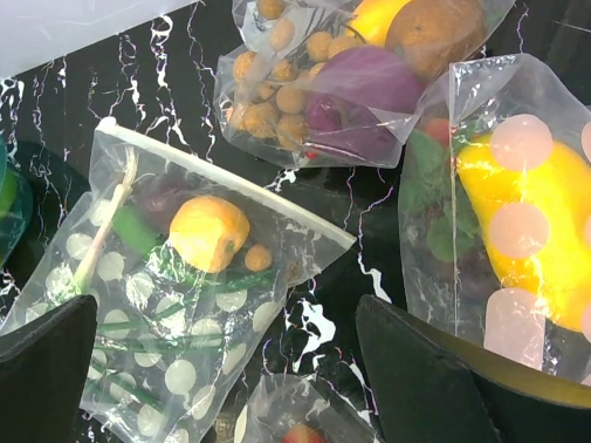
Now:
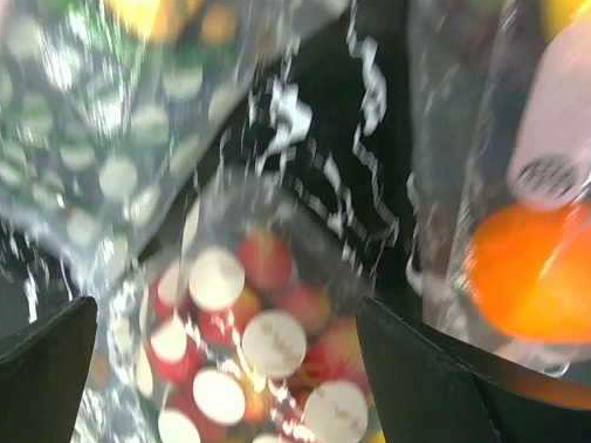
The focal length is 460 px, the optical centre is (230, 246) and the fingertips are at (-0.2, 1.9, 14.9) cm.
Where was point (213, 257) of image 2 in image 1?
out of view
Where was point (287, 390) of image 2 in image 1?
out of view
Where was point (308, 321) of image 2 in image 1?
out of view
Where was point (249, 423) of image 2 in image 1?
out of view
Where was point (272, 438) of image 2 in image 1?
out of view
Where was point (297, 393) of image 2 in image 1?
out of view
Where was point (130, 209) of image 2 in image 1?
[191, 404]
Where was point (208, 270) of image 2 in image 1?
out of view
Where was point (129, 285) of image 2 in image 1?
out of view
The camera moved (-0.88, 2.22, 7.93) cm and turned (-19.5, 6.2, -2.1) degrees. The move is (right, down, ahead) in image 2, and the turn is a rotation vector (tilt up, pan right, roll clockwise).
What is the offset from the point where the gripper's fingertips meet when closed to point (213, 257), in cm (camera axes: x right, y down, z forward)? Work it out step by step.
In image 1: out of view, so can't triangulate
Estimated depth ~ 22.4 cm
Right of the camera = (x - centre x) * depth / focal length = (213 - 230) * 22.4 / 460 = -0.8 cm
Down from the camera = (y - centre y) * depth / focal length = (257 - 246) * 22.4 / 460 = 0.5 cm
Offset = (right, down, depth) - fingertips = (-0.8, 0.5, 22.4) - (-0.2, 1.9, 14.9) = (-0.6, -1.4, 7.5) cm
Would the fingertips close on that exact spot? no
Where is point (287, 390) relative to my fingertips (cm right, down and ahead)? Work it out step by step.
In image 1: out of view, so can't triangulate
Estimated depth ~ 21.0 cm
Right of the camera = (x - centre x) * depth / focal length = (287 - 230) * 21.0 / 460 = 2.6 cm
Down from the camera = (y - centre y) * depth / focal length = (390 - 246) * 21.0 / 460 = 6.6 cm
Offset = (right, down, depth) - fingertips = (2.6, 6.6, 21.0) - (-0.2, 1.9, 14.9) = (2.8, 4.7, 6.1) cm
Would the fingertips close on that exact spot? no
